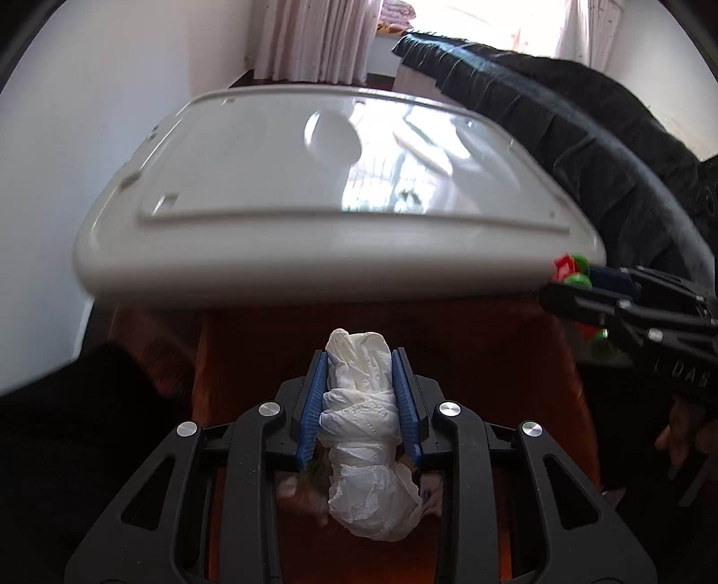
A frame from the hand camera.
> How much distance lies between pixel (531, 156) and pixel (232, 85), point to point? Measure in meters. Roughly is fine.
1.63
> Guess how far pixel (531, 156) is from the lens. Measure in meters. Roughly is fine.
0.43
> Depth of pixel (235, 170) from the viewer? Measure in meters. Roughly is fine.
0.23
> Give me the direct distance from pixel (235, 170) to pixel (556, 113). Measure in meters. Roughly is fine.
0.56
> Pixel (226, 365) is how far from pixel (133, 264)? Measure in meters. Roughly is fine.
0.12
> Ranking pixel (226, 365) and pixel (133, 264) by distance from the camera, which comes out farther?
pixel (226, 365)
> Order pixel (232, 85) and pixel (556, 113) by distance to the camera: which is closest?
pixel (556, 113)
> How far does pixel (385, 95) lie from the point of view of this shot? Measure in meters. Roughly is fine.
0.43
